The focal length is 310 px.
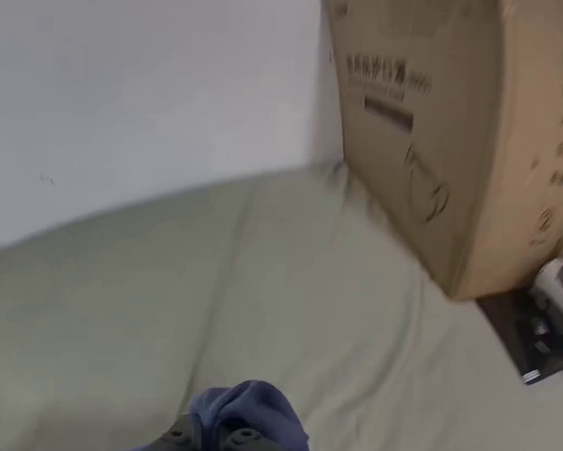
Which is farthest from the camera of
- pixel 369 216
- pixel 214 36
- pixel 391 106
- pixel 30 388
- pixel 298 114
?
pixel 298 114

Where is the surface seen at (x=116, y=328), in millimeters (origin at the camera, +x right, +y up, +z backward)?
(-274, -167, -435)

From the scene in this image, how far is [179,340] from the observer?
409mm

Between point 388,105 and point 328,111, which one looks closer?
point 388,105

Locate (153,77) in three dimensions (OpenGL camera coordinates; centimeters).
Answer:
(-32.0, 42.3, -74.1)

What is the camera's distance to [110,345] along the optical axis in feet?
1.324

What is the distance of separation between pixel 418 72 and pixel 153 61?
25.42 inches

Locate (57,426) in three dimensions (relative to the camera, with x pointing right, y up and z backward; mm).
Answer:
(-303, -271, -275)

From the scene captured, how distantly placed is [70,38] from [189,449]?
0.971 m

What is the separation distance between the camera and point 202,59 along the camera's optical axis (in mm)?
748

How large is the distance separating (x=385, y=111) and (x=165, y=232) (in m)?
0.554

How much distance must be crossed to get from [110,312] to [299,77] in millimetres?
763

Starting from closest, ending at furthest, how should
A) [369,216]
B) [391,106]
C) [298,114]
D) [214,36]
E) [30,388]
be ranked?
[30,388], [391,106], [369,216], [214,36], [298,114]

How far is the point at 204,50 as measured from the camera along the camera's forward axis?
2.422 ft

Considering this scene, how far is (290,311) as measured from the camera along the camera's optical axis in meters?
0.444

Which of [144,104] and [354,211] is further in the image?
[144,104]

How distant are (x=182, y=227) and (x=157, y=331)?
0.313 meters

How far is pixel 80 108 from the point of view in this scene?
726mm

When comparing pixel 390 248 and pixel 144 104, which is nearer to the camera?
pixel 390 248

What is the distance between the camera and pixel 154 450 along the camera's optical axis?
6.5 cm

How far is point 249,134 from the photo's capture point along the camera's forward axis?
0.877 meters

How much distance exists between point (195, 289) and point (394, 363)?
0.338 metres

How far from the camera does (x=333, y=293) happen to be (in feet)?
1.540
